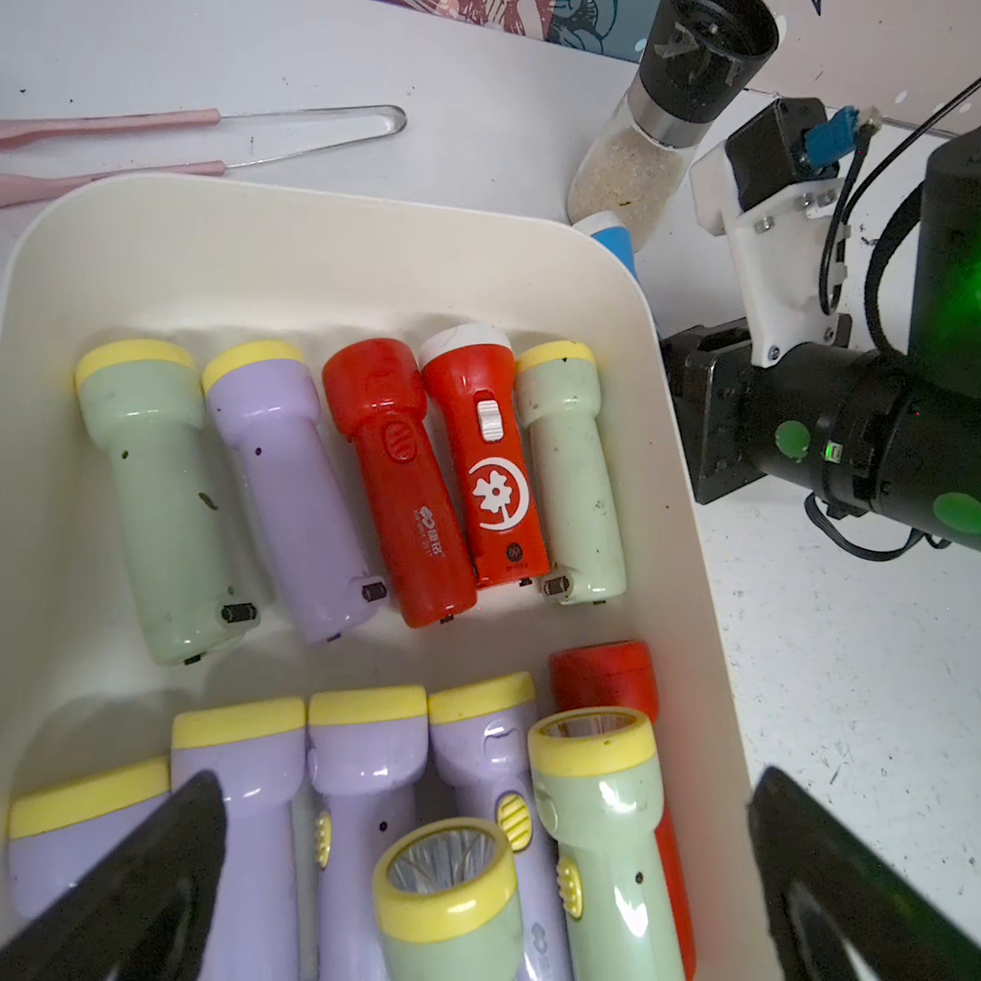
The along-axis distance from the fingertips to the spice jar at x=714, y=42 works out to 25.5 centimeters.
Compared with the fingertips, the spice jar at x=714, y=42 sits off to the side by 10.8 centimeters to the right.
